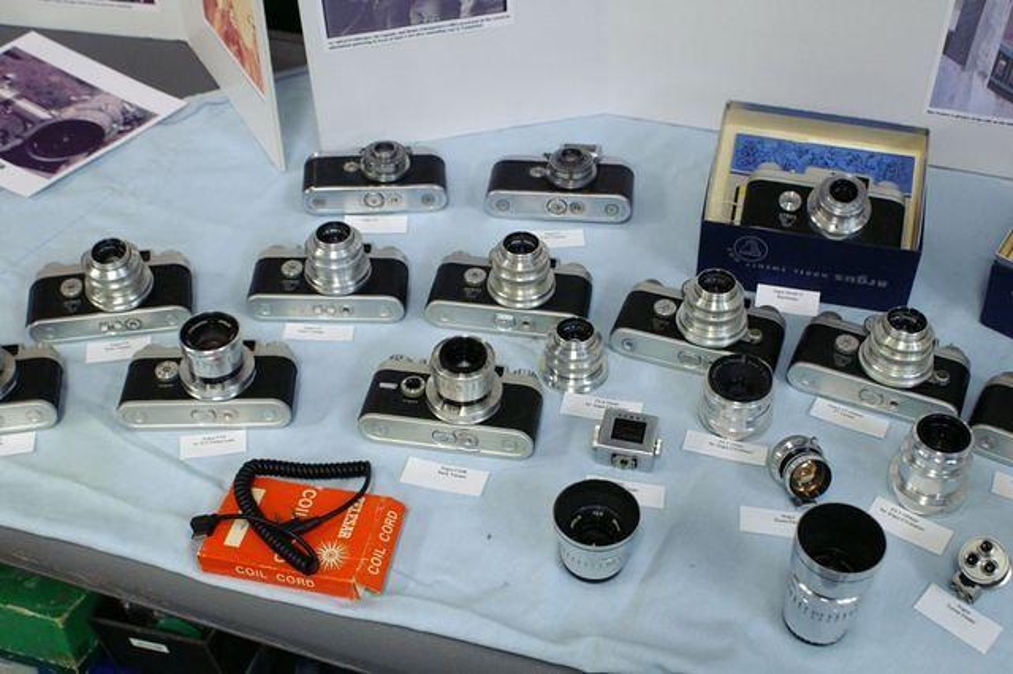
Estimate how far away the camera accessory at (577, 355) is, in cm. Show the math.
Edges: (573, 316), (573, 392)
Physical span ≈ 5.9 cm
Span in the image = 392 - 316 = 76 px
Focal length ≈ 1180 px
Depth = focal length · physical span / span in the image = 1180 · 5.9 / 76 = 91.6 cm
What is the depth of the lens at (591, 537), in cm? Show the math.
Edges: (596, 478), (596, 583)
Physical span ≈ 7.0 cm
Span in the image = 583 - 478 = 105 px
Depth = focal length · physical span / span in the image = 1180 · 7.0 / 105 = 78.7 cm
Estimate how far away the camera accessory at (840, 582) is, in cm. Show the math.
Edges: (857, 506), (796, 638)
Physical span ≈ 9.2 cm
Span in the image = √((857 - 796)² + (638 - 506)²) = 145 px
Depth = focal length · physical span / span in the image = 1180 · 9.2 / 145 = 74.9 cm
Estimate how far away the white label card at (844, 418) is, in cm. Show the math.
Edges: (810, 406), (887, 430)
Physical span ≈ 6.1 cm
Span in the image = √((887 - 810)² + (430 - 406)²) = 81 px
Depth = focal length · physical span / span in the image = 1180 · 6.1 / 81 = 88.9 cm
